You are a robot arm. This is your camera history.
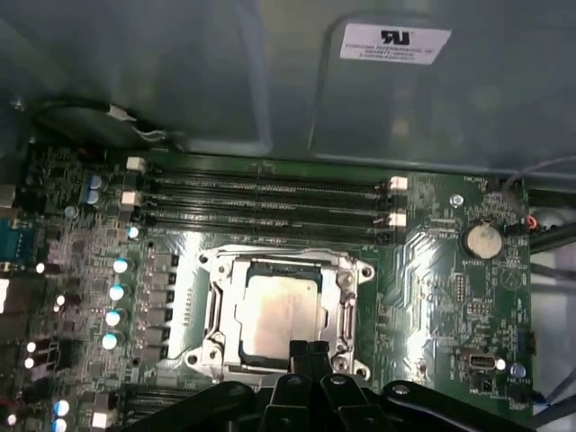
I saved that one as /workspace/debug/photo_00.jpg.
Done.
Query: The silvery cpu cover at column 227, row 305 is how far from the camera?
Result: 19.7 cm
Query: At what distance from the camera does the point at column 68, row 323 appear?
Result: 20.0 cm
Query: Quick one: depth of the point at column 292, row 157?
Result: 21.3 cm
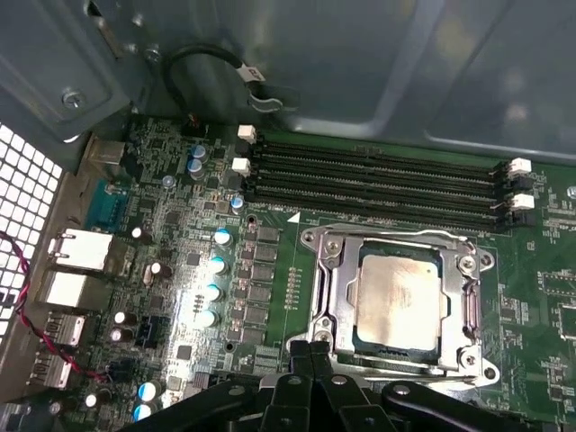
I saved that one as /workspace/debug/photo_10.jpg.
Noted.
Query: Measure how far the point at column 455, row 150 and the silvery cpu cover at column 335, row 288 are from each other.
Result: 10.8 cm
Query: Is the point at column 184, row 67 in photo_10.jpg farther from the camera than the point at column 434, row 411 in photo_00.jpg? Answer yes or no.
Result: Yes
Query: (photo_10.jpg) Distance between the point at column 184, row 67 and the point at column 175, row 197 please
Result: 6.8 cm
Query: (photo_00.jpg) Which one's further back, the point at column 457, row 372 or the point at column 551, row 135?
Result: The point at column 457, row 372
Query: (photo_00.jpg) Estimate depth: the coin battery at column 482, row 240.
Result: 20.3 cm
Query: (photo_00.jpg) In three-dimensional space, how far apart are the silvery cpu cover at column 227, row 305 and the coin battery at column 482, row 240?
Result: 14.9 cm
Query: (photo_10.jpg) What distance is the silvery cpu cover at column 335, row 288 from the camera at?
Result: 17.7 cm
